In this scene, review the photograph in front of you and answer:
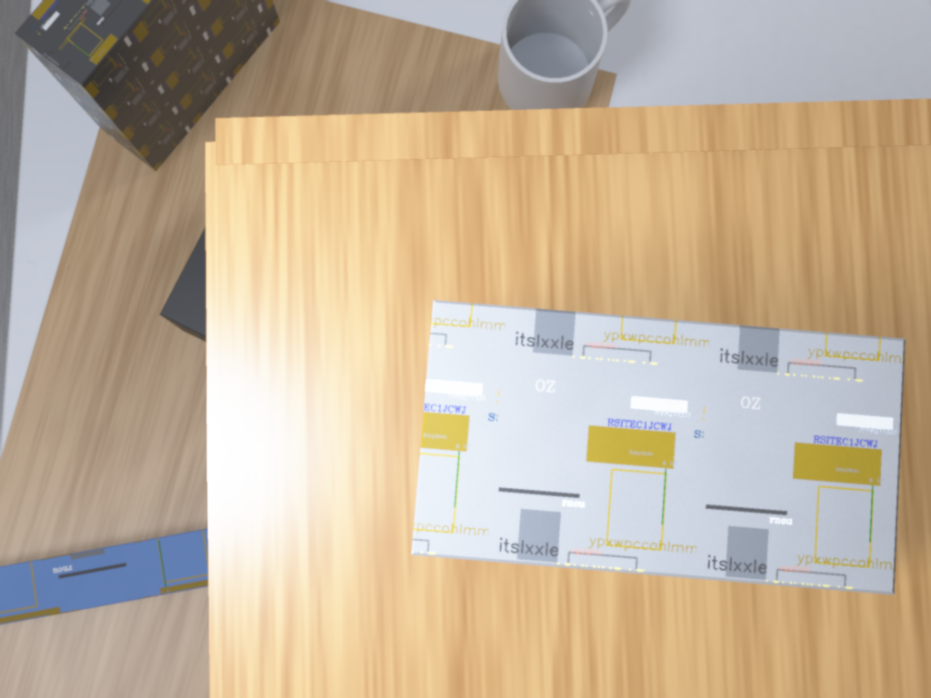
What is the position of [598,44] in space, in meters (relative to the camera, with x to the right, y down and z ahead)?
(0.099, -0.228, 1.045)

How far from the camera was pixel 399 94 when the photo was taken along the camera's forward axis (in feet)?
3.66

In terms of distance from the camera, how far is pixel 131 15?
0.89 meters

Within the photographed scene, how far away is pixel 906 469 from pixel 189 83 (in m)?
0.72

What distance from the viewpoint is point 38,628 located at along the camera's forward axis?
1062 millimetres

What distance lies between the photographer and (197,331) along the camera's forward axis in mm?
1002

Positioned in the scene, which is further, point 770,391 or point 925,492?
point 925,492

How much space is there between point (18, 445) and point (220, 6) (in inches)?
14.59

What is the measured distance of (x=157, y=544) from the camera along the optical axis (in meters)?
1.03

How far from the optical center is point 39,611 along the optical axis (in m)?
1.02

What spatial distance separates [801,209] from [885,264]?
1.31 inches

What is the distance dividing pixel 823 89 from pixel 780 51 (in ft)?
0.15

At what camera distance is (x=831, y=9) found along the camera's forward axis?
3.700ft

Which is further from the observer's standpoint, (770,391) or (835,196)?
(835,196)

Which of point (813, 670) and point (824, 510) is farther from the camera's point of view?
point (813, 670)

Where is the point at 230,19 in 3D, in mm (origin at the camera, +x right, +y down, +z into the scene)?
(-173, -242, 1027)

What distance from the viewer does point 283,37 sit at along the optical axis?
1.12m
